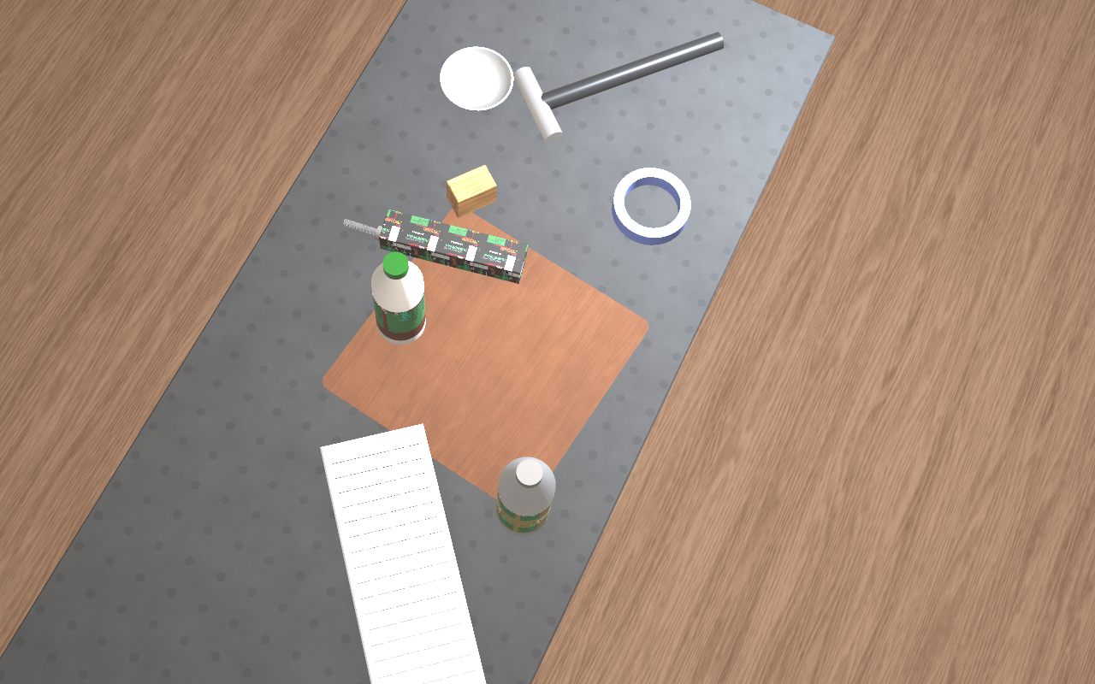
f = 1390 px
> Where along the depth axis is the bowl located at (476, 78), counting from the camera?
1.93 metres
> Would you say the point at (627, 499) is behind the bottle located at (399, 299), depth-wise, from the camera's view?
yes
> What is the depth value of the block located at (471, 191)?
1.82 metres
> camera to the bolt located at (364, 228) distance pls
1.83 metres
> How distant is the block located at (471, 191) from the bottle located at (399, 299)?
0.23 metres
